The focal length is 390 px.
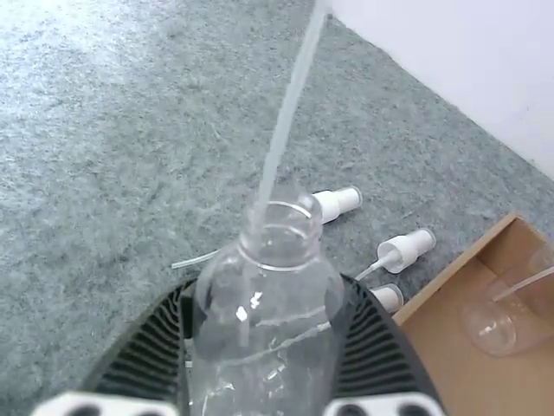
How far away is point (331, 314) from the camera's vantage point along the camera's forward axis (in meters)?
0.11

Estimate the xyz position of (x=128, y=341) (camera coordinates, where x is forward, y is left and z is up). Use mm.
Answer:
(91, 36, -31)

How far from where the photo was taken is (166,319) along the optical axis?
101 millimetres

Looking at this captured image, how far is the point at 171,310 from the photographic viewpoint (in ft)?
0.34

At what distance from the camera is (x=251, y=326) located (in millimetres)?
111

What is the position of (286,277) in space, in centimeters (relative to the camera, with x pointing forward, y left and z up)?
(11.2, -0.1, -2.0)

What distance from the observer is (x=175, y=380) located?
8.6 cm

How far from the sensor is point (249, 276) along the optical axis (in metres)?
0.11

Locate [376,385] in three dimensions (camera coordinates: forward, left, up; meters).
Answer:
(0.083, -0.019, -0.037)

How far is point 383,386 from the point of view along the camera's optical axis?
8.2 centimetres

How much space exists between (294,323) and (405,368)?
35mm

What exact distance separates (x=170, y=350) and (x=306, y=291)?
3.9 cm

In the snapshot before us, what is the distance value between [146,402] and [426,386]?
0.186ft

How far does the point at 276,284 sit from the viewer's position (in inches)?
4.39

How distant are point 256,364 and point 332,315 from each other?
1.06 inches

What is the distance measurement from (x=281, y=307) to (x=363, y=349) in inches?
1.06

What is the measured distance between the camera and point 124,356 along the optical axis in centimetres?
8.7

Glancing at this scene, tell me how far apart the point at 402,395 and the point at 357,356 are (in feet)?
0.05
